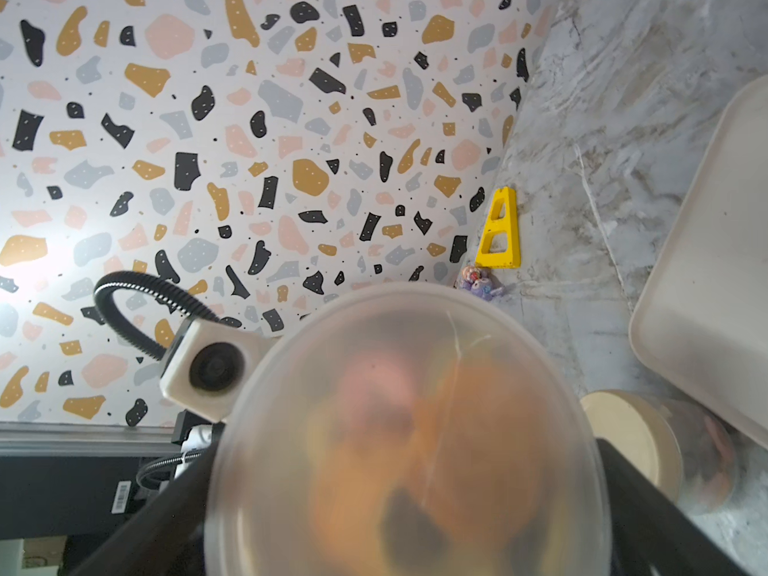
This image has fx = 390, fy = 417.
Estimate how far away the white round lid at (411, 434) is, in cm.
8.8
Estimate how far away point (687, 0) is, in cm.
43.6
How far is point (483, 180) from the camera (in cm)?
77.6
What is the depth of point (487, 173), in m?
0.773
